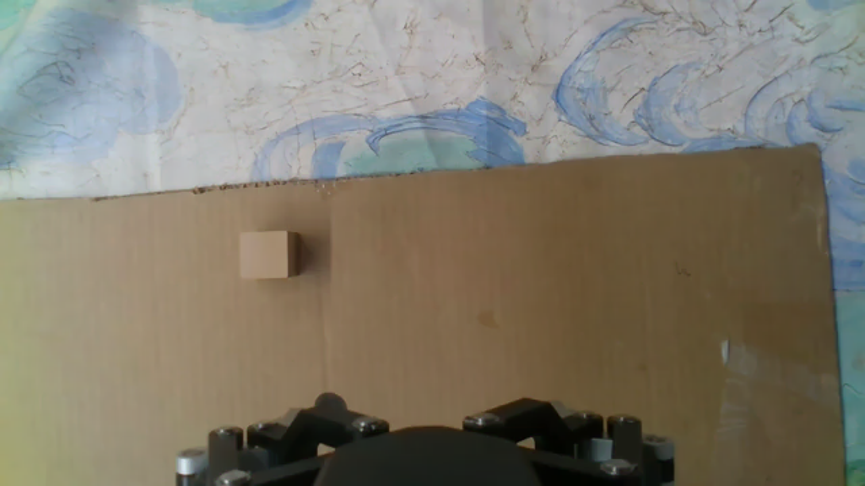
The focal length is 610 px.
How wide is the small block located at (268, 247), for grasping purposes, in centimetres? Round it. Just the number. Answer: 4
